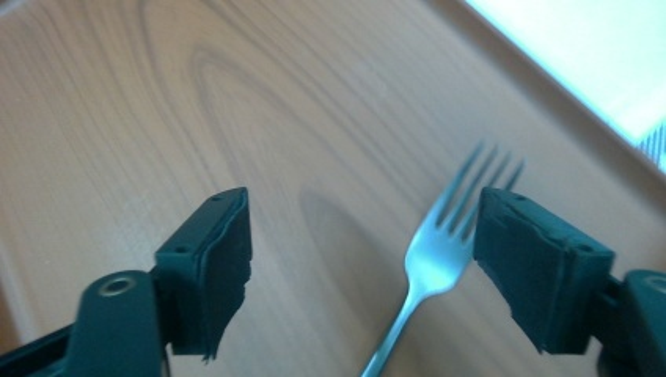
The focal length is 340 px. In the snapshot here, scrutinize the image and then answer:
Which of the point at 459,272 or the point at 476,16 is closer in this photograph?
the point at 459,272

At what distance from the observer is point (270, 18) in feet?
0.62

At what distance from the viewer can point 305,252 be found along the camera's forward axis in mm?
152

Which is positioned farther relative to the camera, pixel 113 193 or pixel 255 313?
pixel 113 193

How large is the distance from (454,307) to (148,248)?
0.461 feet

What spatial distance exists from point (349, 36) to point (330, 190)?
8.5 cm

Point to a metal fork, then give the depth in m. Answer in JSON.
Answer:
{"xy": [440, 242], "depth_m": 0.146}

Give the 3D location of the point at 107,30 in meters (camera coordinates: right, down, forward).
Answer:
(-0.134, -0.094, 0.202)

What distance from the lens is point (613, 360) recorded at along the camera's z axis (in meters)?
0.06

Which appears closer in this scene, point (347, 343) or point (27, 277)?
point (347, 343)

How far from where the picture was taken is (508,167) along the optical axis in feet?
0.50

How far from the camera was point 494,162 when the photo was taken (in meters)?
0.15

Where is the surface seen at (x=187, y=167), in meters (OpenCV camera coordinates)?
(-0.073, -0.011, 0.171)

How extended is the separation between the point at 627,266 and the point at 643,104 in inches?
2.95

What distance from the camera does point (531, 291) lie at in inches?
2.99

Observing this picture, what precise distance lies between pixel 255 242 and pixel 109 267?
0.07 m

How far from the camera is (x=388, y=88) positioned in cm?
16.9

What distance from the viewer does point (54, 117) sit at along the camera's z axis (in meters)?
0.19
